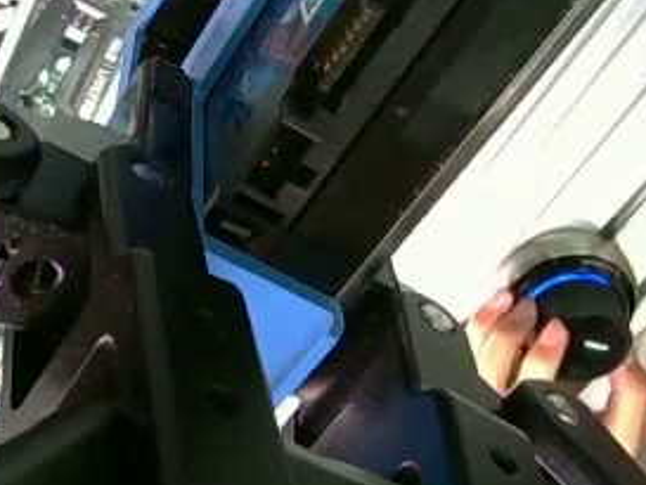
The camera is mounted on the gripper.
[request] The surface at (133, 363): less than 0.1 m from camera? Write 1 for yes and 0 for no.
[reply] 1
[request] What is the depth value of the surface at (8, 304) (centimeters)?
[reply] Its depth is about 10.8 cm.
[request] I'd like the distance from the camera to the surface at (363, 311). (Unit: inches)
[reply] About 5.4 in.
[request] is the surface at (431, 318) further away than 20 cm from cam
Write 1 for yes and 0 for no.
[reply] 0
